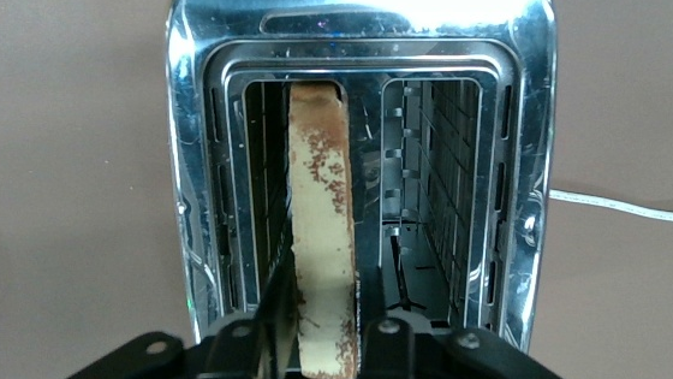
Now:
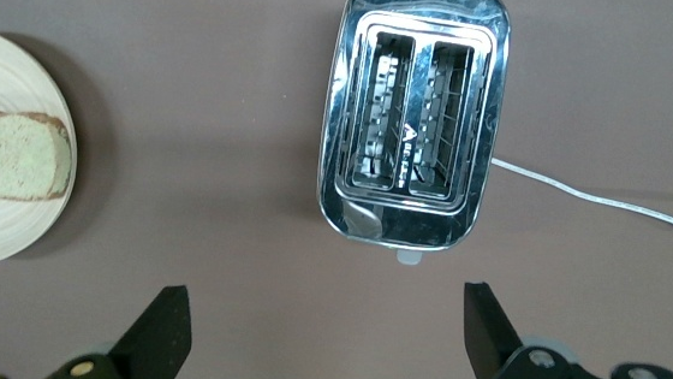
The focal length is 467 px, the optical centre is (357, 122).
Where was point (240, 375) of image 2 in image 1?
out of view
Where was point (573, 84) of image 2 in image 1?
[635, 48]
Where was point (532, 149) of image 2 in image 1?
[576, 160]
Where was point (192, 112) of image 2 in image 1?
[37, 190]
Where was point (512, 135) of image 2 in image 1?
hidden
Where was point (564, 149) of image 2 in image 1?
[625, 152]
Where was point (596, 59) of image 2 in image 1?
[671, 0]
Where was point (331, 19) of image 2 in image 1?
hidden
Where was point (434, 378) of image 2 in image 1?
out of view
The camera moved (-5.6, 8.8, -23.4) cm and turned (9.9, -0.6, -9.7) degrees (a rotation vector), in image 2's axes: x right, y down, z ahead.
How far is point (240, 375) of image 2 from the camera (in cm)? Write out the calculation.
Same point in image 1: out of view, so can't triangulate
Estimated depth ≈ 62.6 cm
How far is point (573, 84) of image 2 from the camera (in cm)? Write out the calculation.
Same point in image 1: (635, 48)
Lens distortion: small
Corrected for the turn = (635, 48) rotated by (-9.9, 0.6, 9.7) degrees = (642, 177)
Parallax in y = 177 - 84 = 93 px
Pixels from centre = 177 - 122 = 55 px
Depth = (focal length · move down - pixels from centre · move ahead) / parallax = (467 · 8.8 - 55 · (-23.4)) / 93 = (4109.6 - (-1287)) / 93 = 5396.6 / 93 = 58.0 cm
